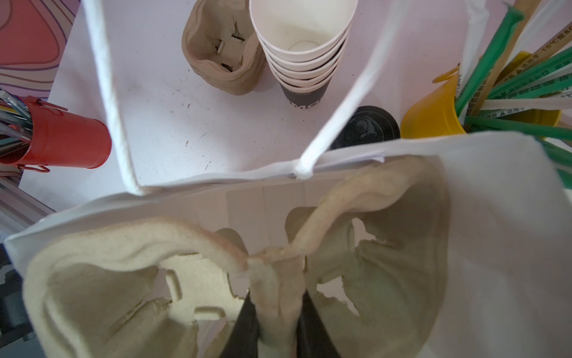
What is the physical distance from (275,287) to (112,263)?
0.072 m

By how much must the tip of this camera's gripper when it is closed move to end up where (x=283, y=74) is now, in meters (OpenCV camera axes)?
(0.008, -0.158, 0.127)

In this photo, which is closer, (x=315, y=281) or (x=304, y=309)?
(x=304, y=309)

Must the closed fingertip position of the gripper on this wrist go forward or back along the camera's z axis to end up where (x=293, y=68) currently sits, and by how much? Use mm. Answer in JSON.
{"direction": "forward", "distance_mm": 108}

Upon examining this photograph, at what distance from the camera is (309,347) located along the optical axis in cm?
6.1

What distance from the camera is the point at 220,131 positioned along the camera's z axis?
14.33 inches

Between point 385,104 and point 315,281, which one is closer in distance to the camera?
point 315,281

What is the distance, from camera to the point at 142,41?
1.270ft

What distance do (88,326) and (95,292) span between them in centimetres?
1.6

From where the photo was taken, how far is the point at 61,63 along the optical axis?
41.4 cm

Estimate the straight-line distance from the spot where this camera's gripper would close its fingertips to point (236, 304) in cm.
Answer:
3.0

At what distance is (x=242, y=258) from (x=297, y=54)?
167 mm

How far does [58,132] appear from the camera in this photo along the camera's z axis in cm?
30.8

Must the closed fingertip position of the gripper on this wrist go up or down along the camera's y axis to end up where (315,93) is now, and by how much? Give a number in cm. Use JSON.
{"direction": "up", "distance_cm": 15.9}

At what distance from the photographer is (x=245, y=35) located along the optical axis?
0.303 metres

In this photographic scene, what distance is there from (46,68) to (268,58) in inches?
21.75

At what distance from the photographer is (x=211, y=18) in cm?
29.0

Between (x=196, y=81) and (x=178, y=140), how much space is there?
0.348 ft

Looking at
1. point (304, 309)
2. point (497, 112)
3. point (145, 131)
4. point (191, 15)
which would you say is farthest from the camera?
point (145, 131)

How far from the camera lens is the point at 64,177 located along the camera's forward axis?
0.413 metres

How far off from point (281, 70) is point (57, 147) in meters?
0.365

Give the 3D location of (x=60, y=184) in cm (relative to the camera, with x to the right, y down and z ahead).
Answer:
(-44.9, 1.2, 41.5)

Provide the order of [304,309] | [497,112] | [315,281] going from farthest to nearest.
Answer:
[497,112]
[315,281]
[304,309]

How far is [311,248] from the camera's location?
0.249 feet

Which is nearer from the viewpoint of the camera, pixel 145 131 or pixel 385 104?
pixel 385 104

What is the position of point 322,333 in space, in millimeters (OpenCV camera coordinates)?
(15, 46, 64)

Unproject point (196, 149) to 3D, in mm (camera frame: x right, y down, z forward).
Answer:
(-148, -50, 370)
